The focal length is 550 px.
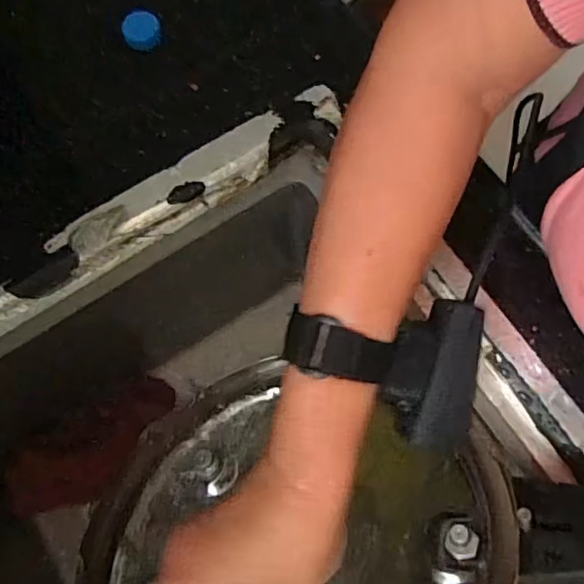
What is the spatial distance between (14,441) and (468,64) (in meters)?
0.486

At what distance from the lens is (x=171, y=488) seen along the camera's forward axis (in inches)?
15.86

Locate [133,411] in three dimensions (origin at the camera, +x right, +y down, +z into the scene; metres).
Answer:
(-0.155, 0.117, 0.547)

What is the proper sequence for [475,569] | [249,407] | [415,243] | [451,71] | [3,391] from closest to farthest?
1. [451,71]
2. [415,243]
3. [475,569]
4. [249,407]
5. [3,391]

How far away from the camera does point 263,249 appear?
23.25 inches

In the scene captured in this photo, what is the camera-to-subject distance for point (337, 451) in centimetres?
24.8

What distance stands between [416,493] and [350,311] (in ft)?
0.495

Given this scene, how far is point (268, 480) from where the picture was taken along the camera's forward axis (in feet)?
0.827

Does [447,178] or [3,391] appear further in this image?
[3,391]

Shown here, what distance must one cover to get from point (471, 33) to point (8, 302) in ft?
1.077

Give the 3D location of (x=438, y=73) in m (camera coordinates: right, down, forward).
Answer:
(0.062, -0.093, 0.230)

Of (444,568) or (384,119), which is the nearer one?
(384,119)

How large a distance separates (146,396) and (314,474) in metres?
0.347

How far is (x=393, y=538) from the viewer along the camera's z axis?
1.069 ft

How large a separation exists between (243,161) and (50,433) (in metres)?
0.316

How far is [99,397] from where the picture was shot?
1.768 ft

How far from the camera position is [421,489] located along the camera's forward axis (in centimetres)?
33.7

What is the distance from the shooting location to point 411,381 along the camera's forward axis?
10.09 inches

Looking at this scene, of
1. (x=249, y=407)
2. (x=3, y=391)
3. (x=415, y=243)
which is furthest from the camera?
(x=3, y=391)

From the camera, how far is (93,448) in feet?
1.733

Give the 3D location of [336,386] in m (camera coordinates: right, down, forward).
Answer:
(0.020, 0.042, 0.250)

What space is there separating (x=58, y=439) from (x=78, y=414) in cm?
2.7

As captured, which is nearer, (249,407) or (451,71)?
(451,71)
